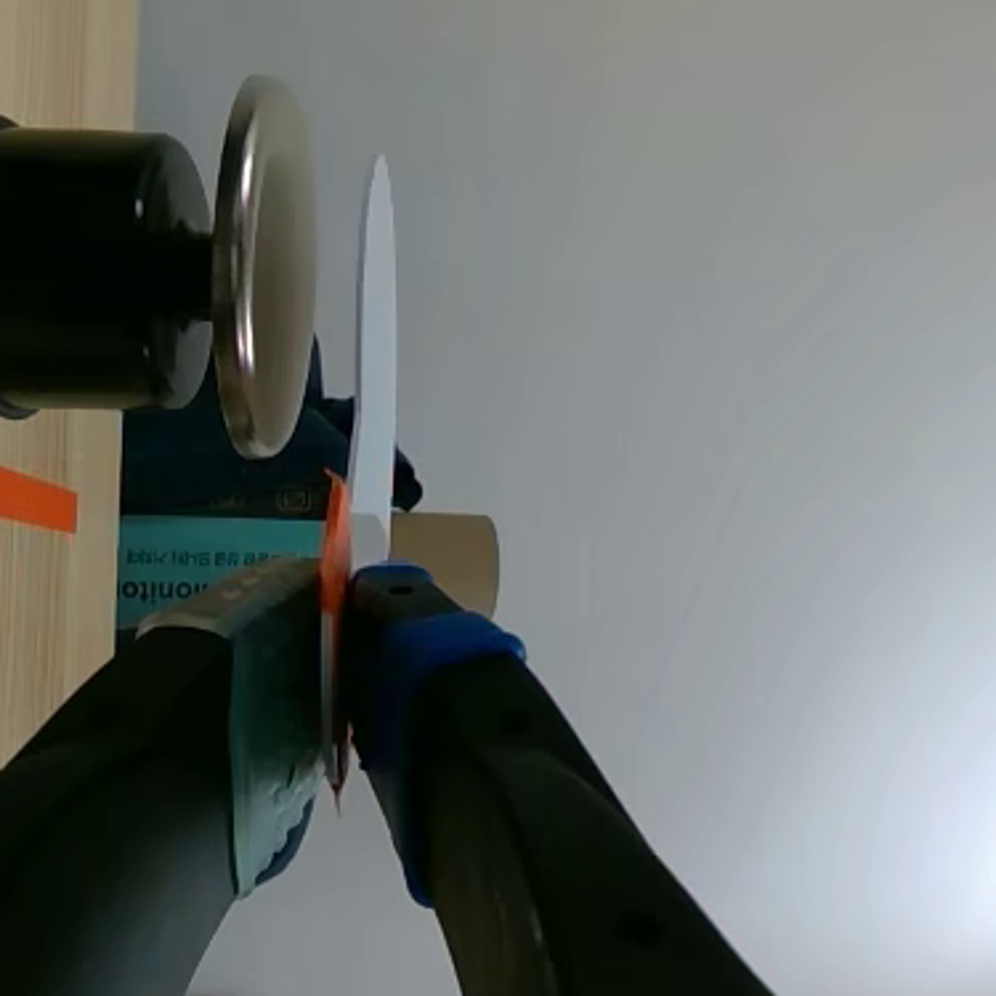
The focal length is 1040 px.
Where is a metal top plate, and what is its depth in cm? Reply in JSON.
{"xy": [256, 266], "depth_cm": 12.4}
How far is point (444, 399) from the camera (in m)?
1.045
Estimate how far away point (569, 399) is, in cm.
104.0
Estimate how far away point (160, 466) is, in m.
0.594
